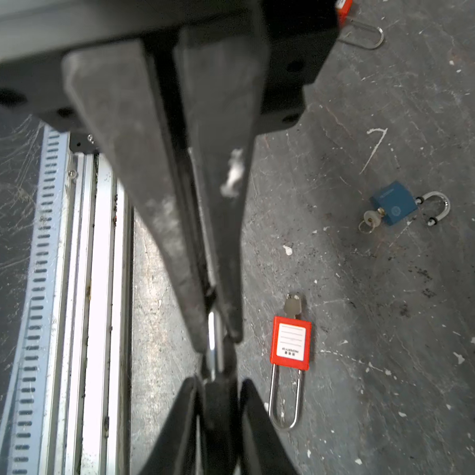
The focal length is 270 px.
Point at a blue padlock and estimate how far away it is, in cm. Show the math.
Pixel: (394, 200)
Edges: (383, 188), (403, 217)
Size in pixels = sqrt((403 - 383)^2 + (217 - 188)^2) = 35 px
Physical size ≈ 3.8 cm
Depth = focal length * physical size / size in pixels = 270 * 3.8 / 35 = 29.3 cm
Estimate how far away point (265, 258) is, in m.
0.320
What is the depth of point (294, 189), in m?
0.335
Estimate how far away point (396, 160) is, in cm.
32.9
